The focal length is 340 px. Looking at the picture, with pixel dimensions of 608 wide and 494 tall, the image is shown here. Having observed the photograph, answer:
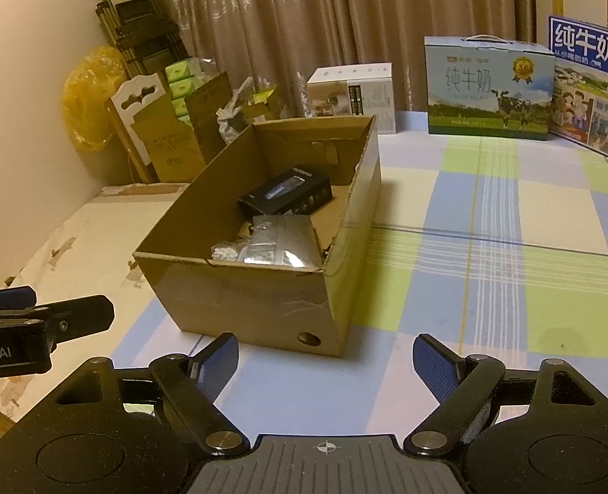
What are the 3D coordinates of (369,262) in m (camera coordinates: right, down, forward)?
(0.085, 0.020, 0.449)

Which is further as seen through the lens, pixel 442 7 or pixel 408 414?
pixel 442 7

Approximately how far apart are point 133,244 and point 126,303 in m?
0.295

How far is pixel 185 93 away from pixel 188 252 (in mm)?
1259

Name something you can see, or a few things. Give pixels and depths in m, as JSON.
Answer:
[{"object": "black product box", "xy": [286, 196], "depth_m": 0.517}, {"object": "silver foil bag", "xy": [279, 243], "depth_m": 0.372}, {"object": "open cardboard box", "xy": [252, 301], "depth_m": 0.319}]

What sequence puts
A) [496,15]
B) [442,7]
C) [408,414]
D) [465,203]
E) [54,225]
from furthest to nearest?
[54,225], [442,7], [496,15], [465,203], [408,414]

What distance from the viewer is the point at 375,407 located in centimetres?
29.7

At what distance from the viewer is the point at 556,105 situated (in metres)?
0.568

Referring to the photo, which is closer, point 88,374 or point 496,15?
point 88,374

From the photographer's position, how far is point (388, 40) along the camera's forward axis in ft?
4.573

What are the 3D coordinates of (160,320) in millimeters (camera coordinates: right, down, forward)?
(-195, 98, 437)

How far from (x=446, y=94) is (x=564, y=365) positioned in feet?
2.230

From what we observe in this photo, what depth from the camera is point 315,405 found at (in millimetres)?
312

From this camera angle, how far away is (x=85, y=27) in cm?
123.0

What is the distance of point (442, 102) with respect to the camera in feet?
2.071

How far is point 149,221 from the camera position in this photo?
3.973 feet

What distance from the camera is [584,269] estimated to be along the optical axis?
1.147 feet

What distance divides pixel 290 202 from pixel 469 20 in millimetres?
1337
